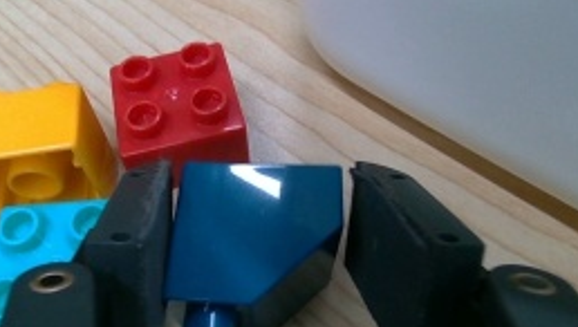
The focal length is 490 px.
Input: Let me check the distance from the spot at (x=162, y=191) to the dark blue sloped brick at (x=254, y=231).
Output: 1.7 cm
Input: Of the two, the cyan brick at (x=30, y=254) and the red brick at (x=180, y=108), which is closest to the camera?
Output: the cyan brick
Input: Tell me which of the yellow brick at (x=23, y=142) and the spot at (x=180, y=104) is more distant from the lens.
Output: the spot at (x=180, y=104)
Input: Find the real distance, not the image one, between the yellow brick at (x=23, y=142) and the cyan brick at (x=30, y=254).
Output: 2.4 cm
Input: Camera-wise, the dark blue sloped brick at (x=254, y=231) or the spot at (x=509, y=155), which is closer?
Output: the dark blue sloped brick at (x=254, y=231)
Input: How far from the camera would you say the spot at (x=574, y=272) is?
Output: 11.9 cm
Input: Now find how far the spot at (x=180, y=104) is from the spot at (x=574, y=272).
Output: 10.0 cm
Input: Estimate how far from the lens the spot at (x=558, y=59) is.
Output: 9.4 cm
